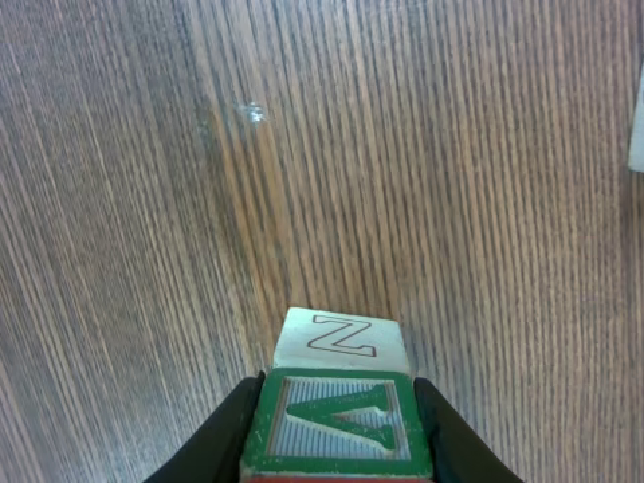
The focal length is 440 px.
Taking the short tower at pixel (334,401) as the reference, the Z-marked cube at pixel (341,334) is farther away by 2.7cm.
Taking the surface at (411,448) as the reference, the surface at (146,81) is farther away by 4.3cm.
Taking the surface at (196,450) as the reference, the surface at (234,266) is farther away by 5.8cm.
